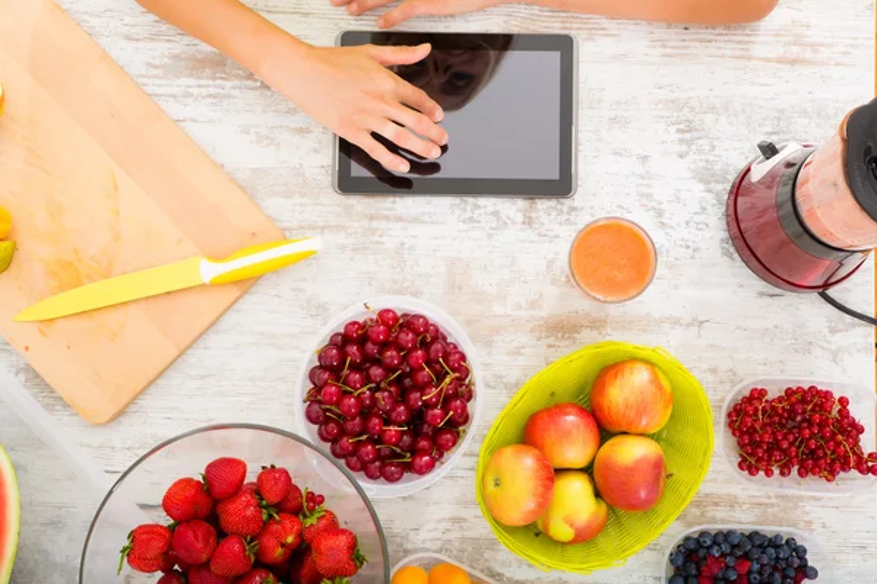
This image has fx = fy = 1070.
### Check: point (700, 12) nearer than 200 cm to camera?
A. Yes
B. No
A

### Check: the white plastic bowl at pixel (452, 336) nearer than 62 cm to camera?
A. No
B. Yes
A

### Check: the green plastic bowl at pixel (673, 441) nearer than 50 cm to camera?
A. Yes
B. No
B

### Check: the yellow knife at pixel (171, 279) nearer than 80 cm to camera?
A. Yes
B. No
B

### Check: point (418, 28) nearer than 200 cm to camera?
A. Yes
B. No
A

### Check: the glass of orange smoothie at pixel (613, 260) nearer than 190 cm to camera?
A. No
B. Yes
B

